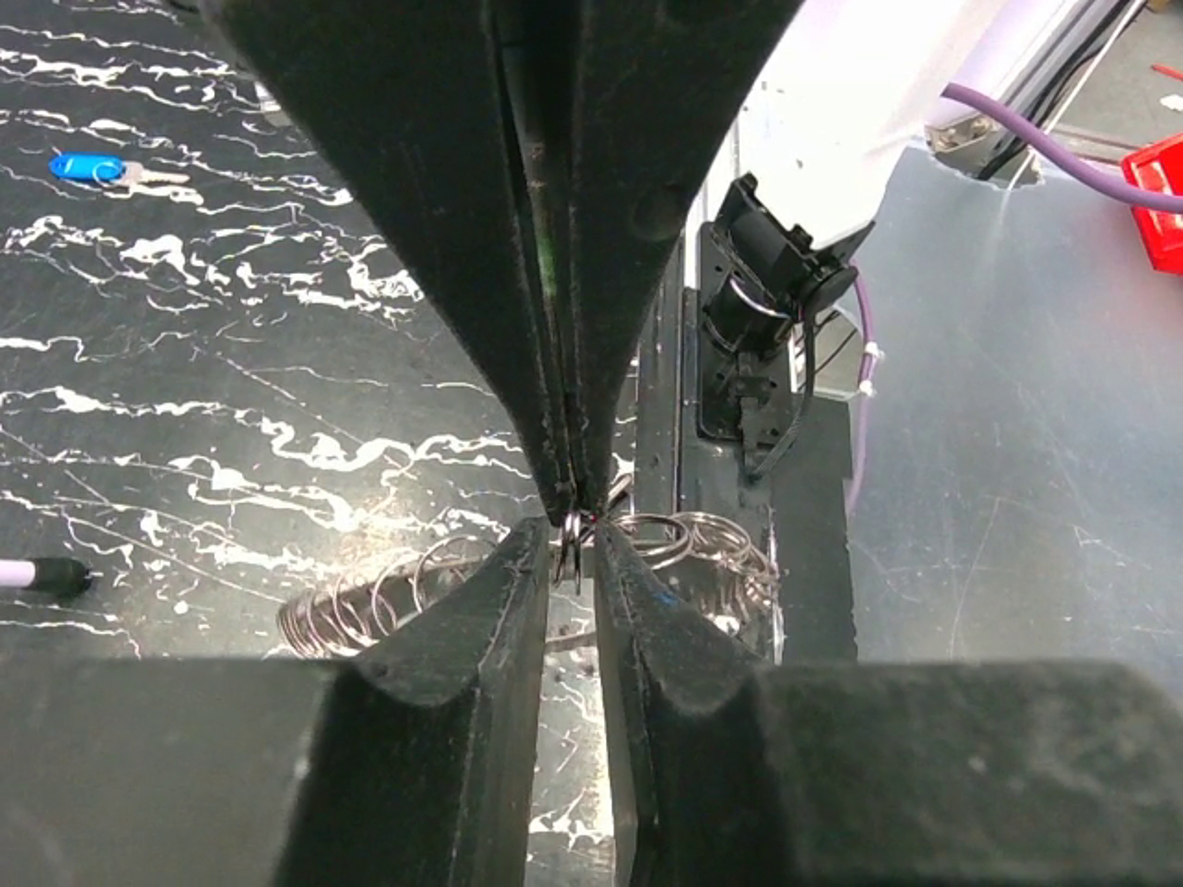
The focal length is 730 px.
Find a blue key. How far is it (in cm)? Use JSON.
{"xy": [76, 167], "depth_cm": 52.5}
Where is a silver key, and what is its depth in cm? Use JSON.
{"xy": [134, 176], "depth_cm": 53.0}
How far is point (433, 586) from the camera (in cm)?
43.0
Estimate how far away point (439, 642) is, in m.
0.083
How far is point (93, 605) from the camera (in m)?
0.400
